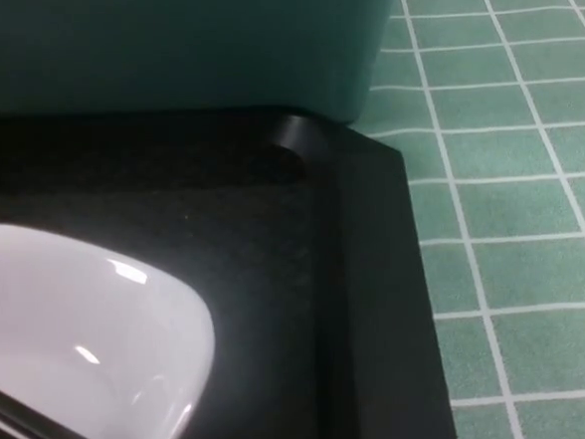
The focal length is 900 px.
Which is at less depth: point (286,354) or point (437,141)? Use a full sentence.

For point (286,354) versus point (437,141), closer to the camera is point (286,354).

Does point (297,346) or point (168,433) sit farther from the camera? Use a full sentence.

Of point (297,346) and point (168,433), the more distant from the viewpoint is point (297,346).

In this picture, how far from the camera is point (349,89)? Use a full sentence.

The z-distance from the camera to point (349,89) is 39.9 centimetres.

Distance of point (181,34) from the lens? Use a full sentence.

In this image, the depth of point (181,34) is roughly 37.3 centimetres.

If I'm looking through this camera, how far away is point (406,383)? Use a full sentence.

The distance between the lens and point (406,383) is 25.2 centimetres.

